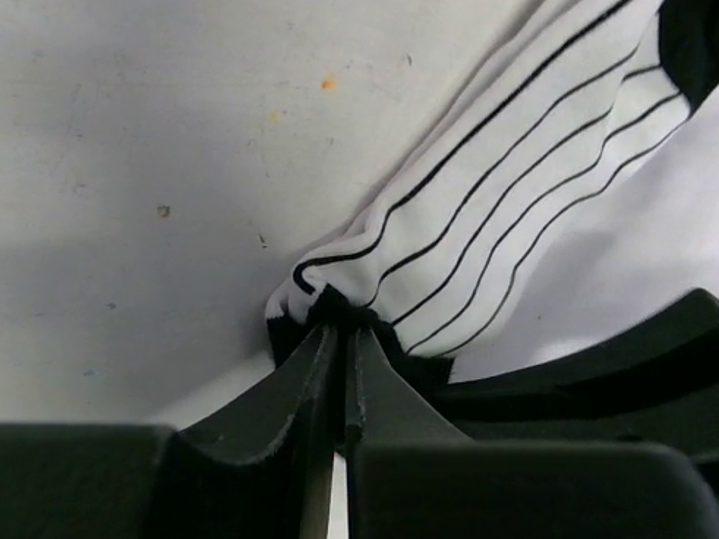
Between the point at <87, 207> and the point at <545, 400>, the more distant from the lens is the point at <545, 400>.
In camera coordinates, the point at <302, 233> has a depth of 14 cm.
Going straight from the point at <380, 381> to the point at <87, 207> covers 6 cm.
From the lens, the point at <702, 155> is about 26 cm away.
